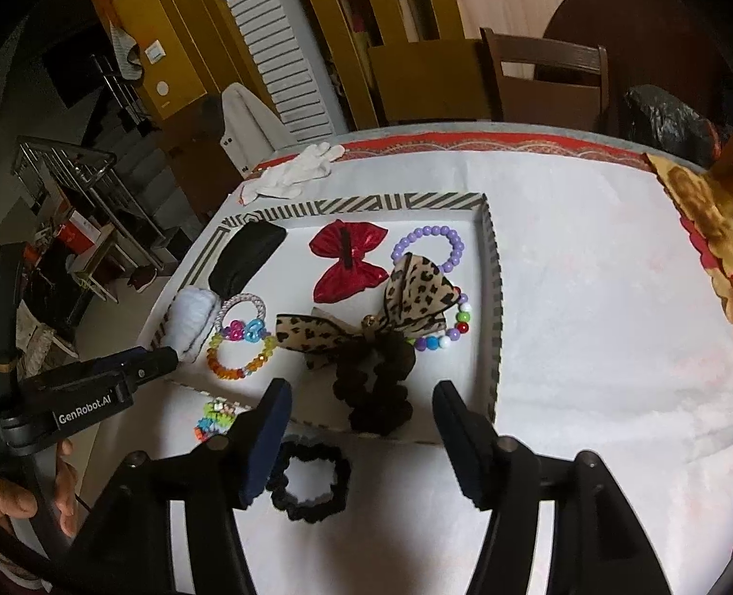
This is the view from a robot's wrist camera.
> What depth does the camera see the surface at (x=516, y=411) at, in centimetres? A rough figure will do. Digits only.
18
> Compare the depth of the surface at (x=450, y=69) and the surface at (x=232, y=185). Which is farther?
surface at (x=232, y=185)
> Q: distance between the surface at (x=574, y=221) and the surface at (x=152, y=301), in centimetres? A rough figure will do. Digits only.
229
